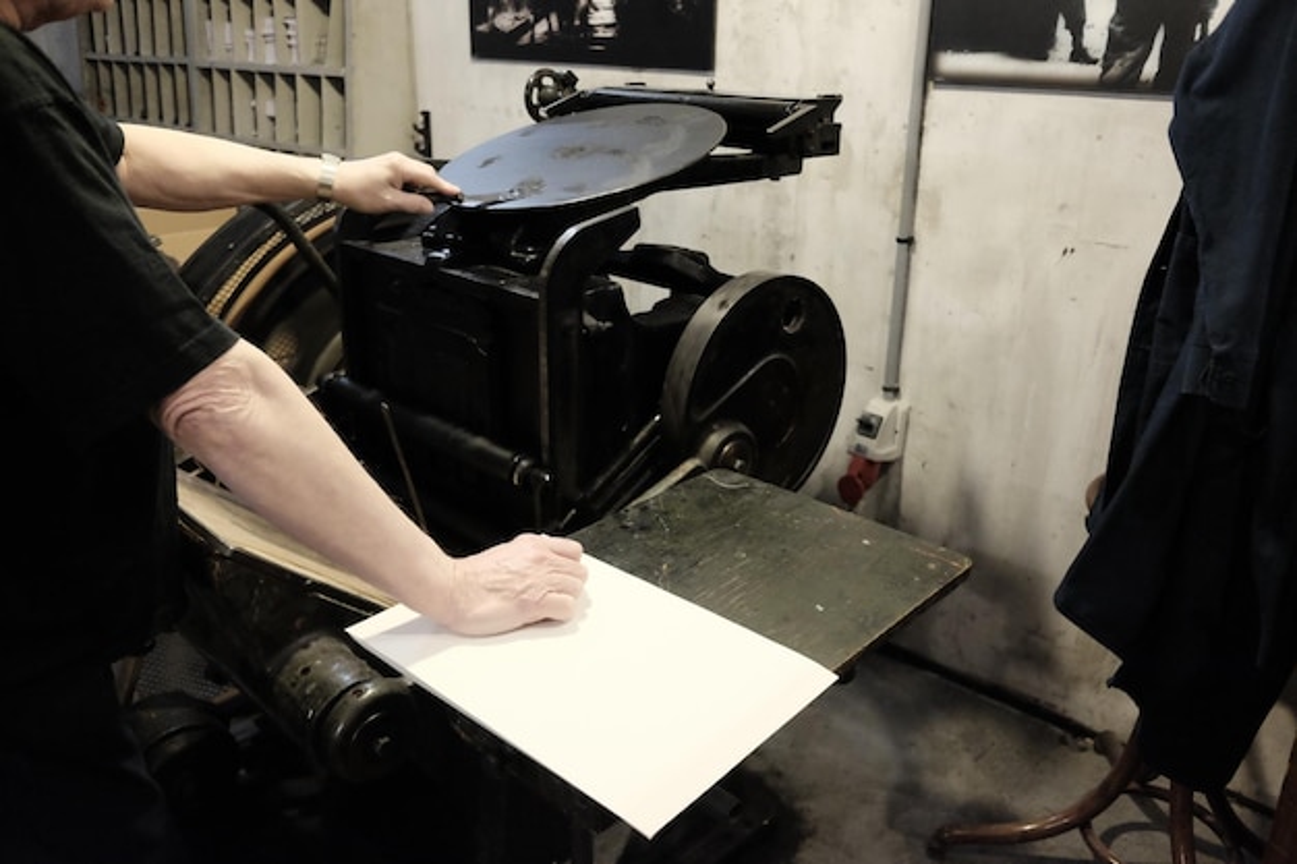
Say the depth of the blank white paper. Answer in m. Digits only.
1.27
Could you figure out which of the large black wheel near (276, 284) and the green work surface is farther away?
large black wheel
The large black wheel near (276, 284) is how far from the blank white paper near (614, 693)? Answer in m. Digits only.
1.03
